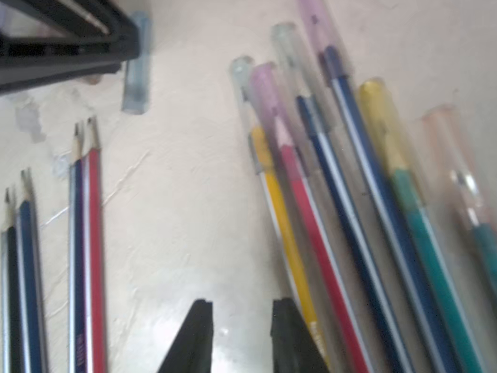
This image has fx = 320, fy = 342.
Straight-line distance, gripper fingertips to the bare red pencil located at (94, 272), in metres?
0.082 metres

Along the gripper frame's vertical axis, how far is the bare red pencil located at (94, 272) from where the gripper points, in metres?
0.024 metres down

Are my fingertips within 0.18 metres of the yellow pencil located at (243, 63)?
yes

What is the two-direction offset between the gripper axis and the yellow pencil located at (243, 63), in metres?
0.001 metres left, then 0.053 metres up

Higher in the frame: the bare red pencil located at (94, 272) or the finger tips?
the bare red pencil located at (94, 272)

